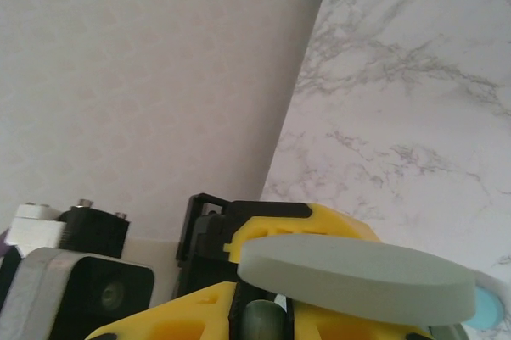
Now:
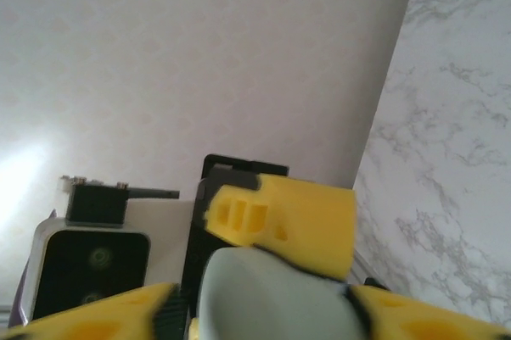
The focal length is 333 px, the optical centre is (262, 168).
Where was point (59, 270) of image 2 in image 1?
moved
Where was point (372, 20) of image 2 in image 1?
[267, 87]
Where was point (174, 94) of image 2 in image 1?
[55, 134]
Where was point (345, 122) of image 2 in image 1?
[239, 177]
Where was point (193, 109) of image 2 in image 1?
[77, 153]
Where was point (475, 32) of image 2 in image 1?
[354, 108]
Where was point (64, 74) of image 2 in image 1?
out of view
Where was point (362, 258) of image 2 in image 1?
hidden
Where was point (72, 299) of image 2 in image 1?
moved
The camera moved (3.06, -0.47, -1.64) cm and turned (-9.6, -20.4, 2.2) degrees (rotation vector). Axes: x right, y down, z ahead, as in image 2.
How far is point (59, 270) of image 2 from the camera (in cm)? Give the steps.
In image 1: it moved, so can't triangulate
Depth by eye ≈ 12.4 cm
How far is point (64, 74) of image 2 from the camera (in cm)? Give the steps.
In image 1: out of view, so can't triangulate
Depth by eye ≈ 57.7 cm
